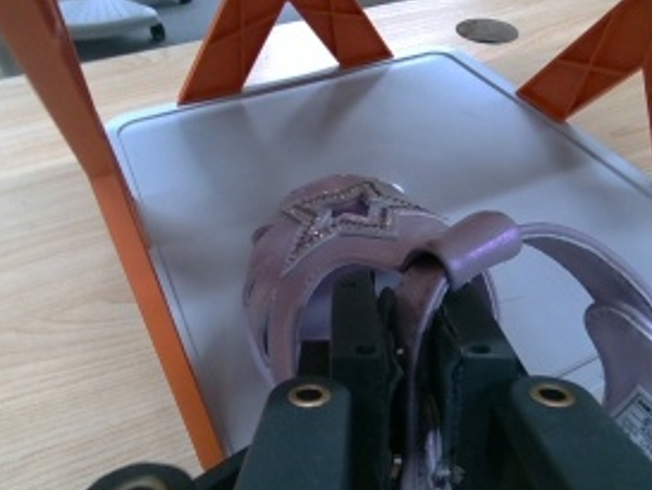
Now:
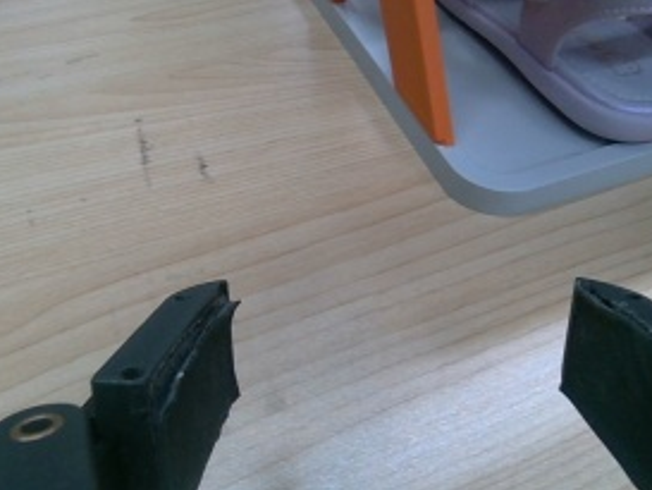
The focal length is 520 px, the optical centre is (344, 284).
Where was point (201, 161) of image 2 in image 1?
out of view
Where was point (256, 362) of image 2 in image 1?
out of view
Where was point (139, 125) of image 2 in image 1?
out of view
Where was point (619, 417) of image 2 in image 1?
on the gripper
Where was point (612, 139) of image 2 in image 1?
hidden
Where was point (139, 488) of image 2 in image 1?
on the gripper
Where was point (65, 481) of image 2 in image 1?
on the gripper
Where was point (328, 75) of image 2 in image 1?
[123, 341]
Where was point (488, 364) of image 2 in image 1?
out of view
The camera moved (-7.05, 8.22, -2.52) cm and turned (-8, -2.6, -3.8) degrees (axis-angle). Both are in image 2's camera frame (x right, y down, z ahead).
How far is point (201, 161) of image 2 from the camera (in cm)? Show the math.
Same point in image 1: out of view, so can't triangulate
Estimated depth ≈ 20.1 cm
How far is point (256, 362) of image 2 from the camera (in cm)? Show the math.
Same point in image 1: out of view, so can't triangulate
Estimated depth ≈ 15.4 cm
